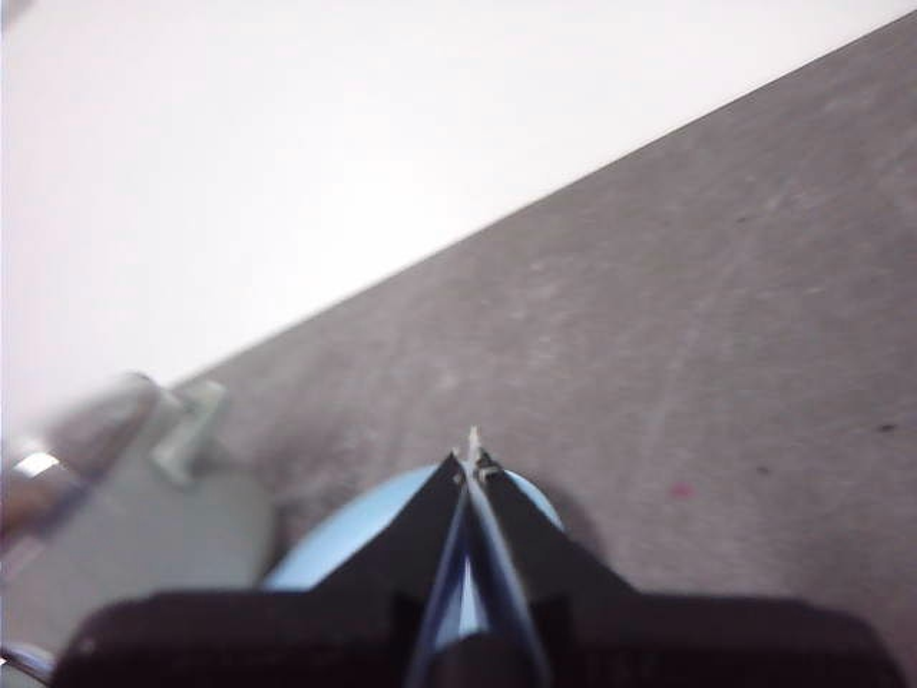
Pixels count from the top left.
left/right shift for the plate at (346, 539):
Left: 0.072 m.
the plate at (346, 539) range from camera:
0.381 m.
up-down alignment to the plate at (346, 539), tool frame:
Down: 0.174 m.
